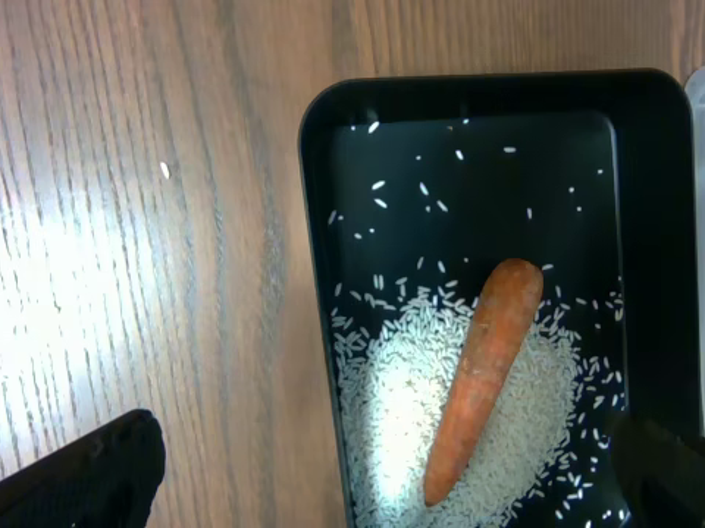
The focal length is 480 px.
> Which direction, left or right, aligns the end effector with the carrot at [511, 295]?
Right
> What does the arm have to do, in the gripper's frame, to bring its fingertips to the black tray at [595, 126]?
Right 116 mm; up 26 mm; forward 192 mm
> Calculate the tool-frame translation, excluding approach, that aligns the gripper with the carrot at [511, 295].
Right 61 mm; down 38 mm
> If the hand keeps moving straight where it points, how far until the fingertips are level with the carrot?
About 123 mm
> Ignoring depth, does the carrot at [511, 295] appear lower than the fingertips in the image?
No
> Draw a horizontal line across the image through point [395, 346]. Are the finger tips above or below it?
Below
